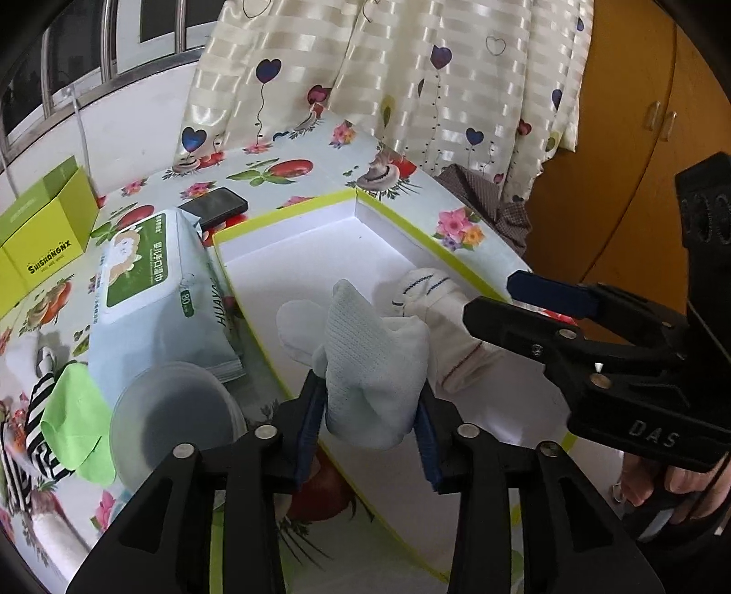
Of the worktop located at (454, 204) and the wet-wipe pack located at (151, 284), the one farther from the camera is the worktop.
The picture puts the shallow white box located at (293, 255) at a depth of 24.2 cm.
Measured from the camera, the closer of the surface at (251, 281) and the surface at (216, 420) is the surface at (216, 420).
The surface at (451, 141) lies at roughly 60.8 cm from the camera.
In camera coordinates, the surface at (308, 244) has a depth of 25.4 cm.
The real-world distance between the shallow white box located at (293, 255) and the surface at (216, 420) is approximately 17.0 cm.
From the viewpoint of this photo, the surface at (497, 182) is 69.3 cm away.
